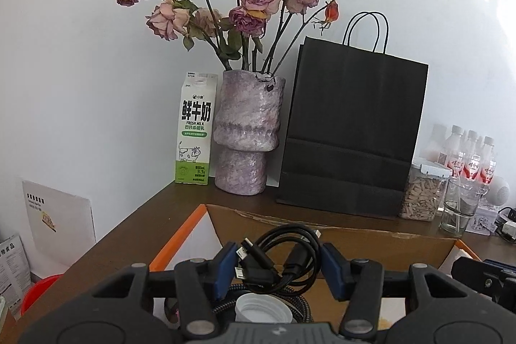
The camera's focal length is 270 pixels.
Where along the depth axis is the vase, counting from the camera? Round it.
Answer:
The vase sits about 0.48 meters away.
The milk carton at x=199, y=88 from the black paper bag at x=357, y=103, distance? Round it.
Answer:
Best guess: 0.31 meters.
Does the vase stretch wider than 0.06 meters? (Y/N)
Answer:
Y
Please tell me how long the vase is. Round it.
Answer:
It's 0.24 meters long.
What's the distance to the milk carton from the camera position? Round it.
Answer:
0.50 meters from the camera.
